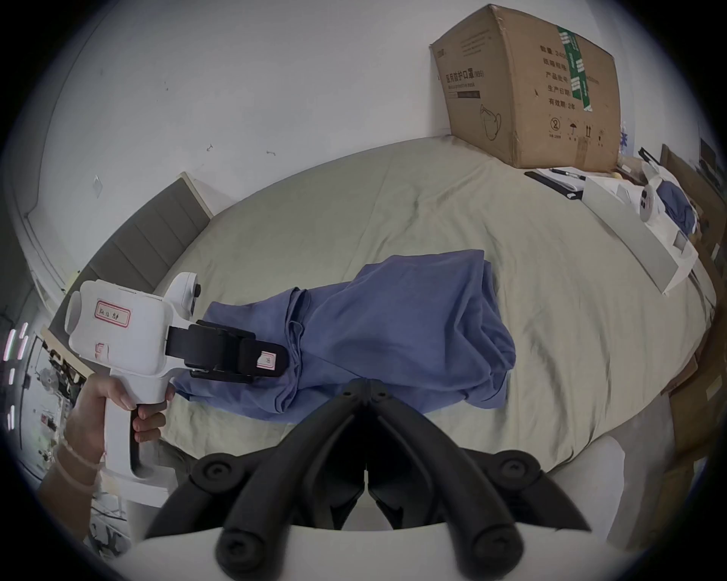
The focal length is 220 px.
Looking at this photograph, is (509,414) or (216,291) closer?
(509,414)

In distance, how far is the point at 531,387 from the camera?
0.482 feet

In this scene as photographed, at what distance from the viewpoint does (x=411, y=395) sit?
165mm

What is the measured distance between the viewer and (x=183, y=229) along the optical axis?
90.3 centimetres

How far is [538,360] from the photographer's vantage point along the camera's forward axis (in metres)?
0.159

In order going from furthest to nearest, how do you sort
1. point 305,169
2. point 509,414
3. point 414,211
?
point 305,169, point 414,211, point 509,414

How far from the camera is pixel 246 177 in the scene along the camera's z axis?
39.57 inches

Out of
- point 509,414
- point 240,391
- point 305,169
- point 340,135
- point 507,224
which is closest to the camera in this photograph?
point 509,414

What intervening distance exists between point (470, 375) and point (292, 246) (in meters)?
0.399

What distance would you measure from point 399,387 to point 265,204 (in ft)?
2.705

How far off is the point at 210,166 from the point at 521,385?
1.536 metres

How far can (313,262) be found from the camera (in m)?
0.363

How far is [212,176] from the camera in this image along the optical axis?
96.7 centimetres

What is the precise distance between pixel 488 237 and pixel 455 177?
25.4cm

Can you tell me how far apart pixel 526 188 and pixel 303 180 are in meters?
0.800

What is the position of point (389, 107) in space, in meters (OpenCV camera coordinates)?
(0.125, -0.867, 0.769)

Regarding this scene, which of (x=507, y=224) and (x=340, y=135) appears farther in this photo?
(x=340, y=135)

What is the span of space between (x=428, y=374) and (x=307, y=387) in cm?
12.2

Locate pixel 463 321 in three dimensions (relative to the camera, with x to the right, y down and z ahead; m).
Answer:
(0.084, 0.025, 0.167)

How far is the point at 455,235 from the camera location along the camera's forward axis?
30.4cm

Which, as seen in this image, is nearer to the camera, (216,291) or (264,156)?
(216,291)

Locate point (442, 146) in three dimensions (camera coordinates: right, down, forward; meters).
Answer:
(0.312, -0.569, 0.685)

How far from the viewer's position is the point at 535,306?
194mm
